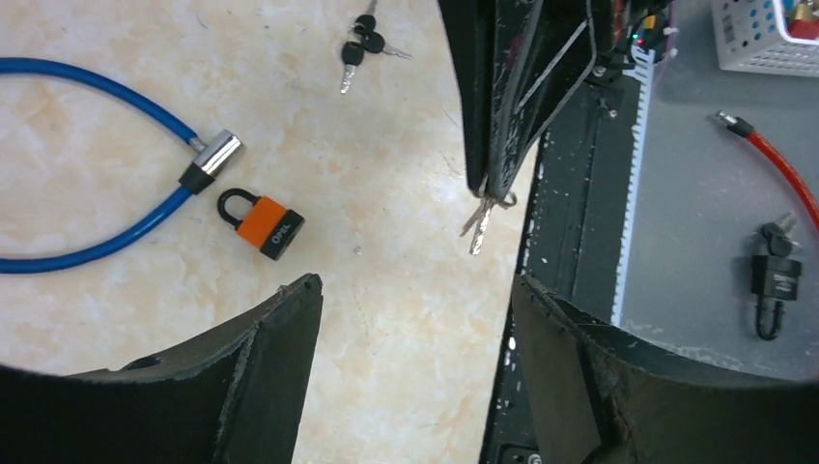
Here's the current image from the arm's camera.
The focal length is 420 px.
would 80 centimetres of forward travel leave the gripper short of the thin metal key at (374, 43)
No

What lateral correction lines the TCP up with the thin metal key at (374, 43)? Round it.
4 centimetres left

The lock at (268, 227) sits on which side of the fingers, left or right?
Left

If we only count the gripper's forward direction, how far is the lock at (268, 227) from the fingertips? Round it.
15 centimetres

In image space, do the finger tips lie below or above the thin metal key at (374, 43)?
Below

